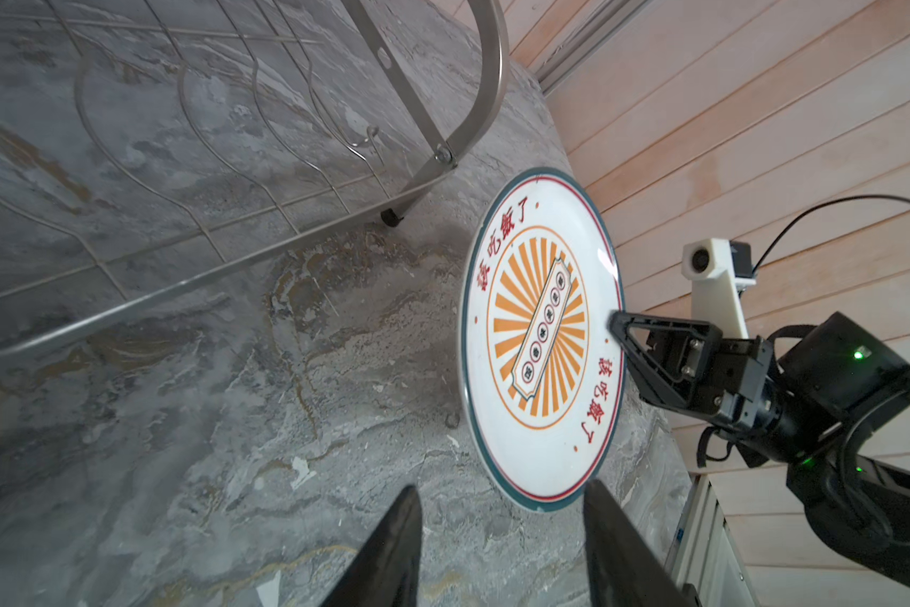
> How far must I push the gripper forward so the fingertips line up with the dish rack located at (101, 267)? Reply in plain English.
I'd say 79 mm.
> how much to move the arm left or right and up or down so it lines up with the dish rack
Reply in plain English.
Shift 171 mm to the left and 29 mm up.
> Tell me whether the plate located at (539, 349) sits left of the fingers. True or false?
false
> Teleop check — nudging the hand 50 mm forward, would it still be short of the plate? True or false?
true
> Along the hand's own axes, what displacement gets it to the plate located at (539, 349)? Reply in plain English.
The fingertips will meet the plate located at (539, 349) after a gripper-frame move of 21 mm to the right, 34 mm down and 111 mm forward.
